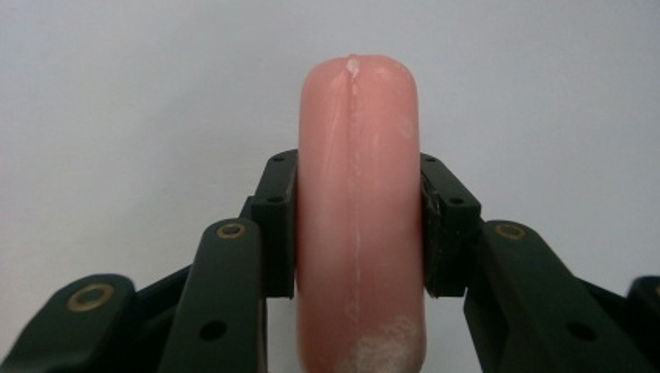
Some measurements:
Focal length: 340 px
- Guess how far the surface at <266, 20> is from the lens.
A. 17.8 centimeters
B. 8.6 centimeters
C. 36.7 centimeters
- A
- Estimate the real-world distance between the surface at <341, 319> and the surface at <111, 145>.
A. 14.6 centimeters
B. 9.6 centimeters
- A
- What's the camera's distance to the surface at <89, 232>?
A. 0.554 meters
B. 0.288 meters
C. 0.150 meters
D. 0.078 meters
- C
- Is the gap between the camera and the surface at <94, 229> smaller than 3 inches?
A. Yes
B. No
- B
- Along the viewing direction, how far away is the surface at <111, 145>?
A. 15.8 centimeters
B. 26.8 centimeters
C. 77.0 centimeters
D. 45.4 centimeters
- A
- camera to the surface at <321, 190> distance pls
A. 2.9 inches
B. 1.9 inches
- A
